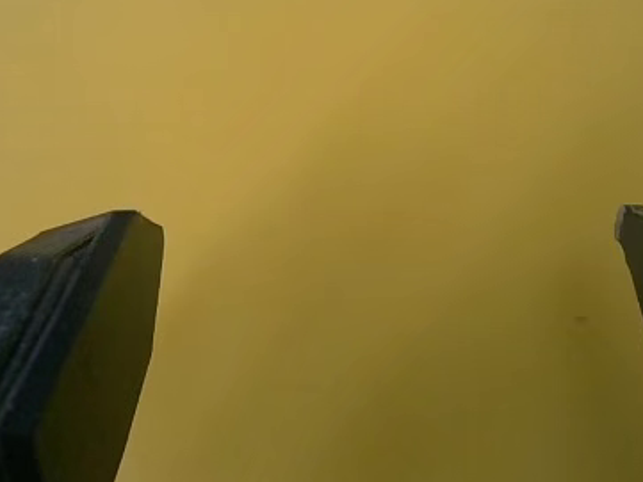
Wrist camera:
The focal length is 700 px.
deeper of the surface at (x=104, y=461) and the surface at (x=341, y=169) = surface at (x=341, y=169)
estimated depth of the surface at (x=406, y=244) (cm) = 12.5
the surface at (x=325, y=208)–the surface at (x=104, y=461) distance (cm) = 6.9
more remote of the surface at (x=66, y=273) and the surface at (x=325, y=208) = surface at (x=325, y=208)
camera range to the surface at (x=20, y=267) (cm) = 7.4
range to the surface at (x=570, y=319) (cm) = 10.0
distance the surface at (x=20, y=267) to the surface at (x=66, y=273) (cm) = 0.6
